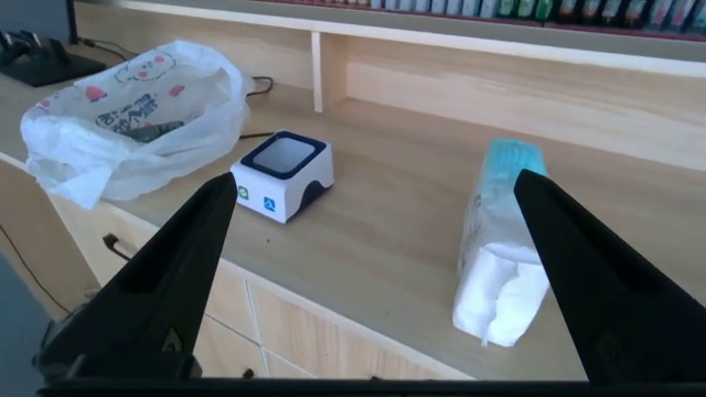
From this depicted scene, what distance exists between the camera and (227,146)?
1.822 ft

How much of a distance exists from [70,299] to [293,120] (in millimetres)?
1348

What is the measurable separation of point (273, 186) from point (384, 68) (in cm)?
37.1

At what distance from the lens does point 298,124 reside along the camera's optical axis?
62.5 centimetres

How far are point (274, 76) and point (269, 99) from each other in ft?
0.361

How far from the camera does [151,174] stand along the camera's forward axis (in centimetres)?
46.3

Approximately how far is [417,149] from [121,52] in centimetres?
93.0

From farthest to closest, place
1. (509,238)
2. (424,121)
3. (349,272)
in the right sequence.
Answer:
(424,121) → (349,272) → (509,238)

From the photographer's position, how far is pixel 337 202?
1.445 feet

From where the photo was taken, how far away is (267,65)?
786mm

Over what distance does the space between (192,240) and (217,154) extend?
0.488m

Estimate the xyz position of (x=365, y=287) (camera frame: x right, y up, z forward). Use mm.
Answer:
(13, -82, 336)

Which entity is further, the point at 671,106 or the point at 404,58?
the point at 404,58

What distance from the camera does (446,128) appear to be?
0.599 metres

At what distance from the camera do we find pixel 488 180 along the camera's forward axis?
0.285 meters

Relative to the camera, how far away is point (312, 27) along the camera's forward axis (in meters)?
0.628

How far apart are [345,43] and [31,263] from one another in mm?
1401

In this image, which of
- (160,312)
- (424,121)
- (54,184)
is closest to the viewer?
(160,312)

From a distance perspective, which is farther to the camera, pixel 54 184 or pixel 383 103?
pixel 383 103

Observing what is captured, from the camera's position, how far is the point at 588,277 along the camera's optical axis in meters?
0.088

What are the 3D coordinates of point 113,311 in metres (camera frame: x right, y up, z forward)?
(-0.045, -0.021, 0.068)

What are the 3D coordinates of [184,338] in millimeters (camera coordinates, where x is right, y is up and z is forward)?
(-38, -32, 83)

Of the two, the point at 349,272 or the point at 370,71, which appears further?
the point at 370,71
